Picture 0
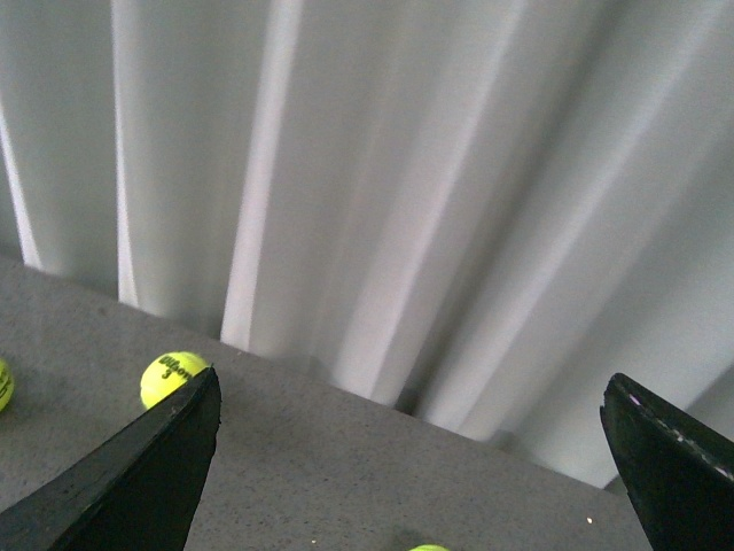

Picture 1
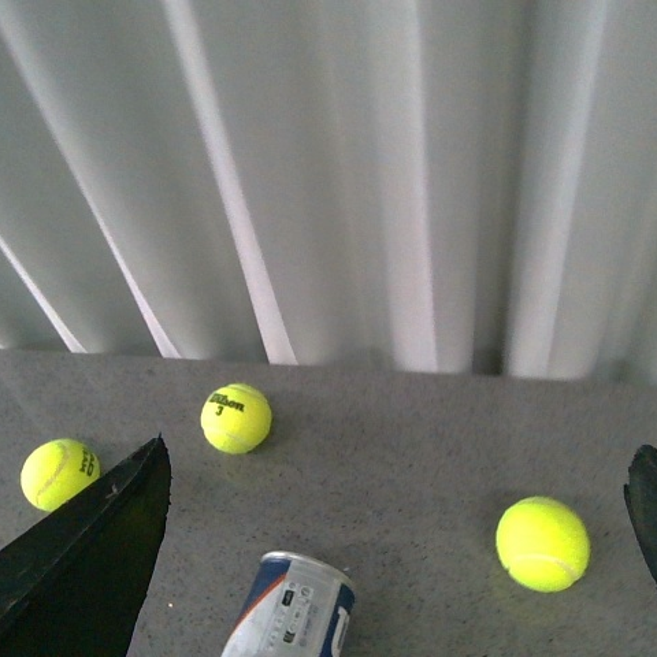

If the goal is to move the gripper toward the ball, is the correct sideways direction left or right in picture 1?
right
